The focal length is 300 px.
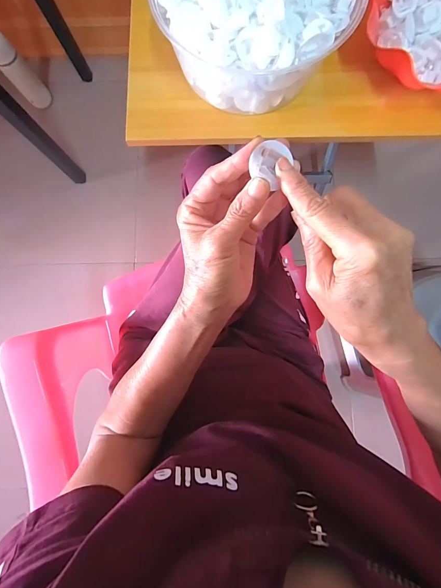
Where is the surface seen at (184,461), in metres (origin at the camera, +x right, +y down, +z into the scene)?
(-0.028, 0.122, 0.239)

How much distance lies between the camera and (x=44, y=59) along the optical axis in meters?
0.888

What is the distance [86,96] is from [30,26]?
218 mm

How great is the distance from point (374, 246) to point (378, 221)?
0.086ft

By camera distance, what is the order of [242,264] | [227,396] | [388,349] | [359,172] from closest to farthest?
[388,349] < [242,264] < [227,396] < [359,172]

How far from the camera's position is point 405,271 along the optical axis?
0.183 meters

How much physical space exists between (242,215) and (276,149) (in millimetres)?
50

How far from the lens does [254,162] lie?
0.628ft

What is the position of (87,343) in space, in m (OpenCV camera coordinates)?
(-0.212, 0.072, 0.475)

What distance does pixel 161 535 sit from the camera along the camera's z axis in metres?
0.194

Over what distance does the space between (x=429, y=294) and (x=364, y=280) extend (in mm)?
519

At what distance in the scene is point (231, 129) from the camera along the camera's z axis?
1.326ft

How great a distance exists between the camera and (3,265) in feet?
3.475

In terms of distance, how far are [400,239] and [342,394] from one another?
78.9 centimetres

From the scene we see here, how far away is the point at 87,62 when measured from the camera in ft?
2.761

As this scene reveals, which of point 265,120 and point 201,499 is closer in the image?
point 201,499

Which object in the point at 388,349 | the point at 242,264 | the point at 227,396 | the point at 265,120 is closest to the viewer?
the point at 388,349

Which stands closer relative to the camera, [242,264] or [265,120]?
[242,264]

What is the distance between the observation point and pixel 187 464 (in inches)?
9.38

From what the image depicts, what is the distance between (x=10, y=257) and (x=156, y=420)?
106.6cm

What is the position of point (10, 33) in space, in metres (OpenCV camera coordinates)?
(-0.611, -0.760, 0.753)

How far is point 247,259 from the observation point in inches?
9.72

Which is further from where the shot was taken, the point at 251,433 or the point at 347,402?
the point at 347,402
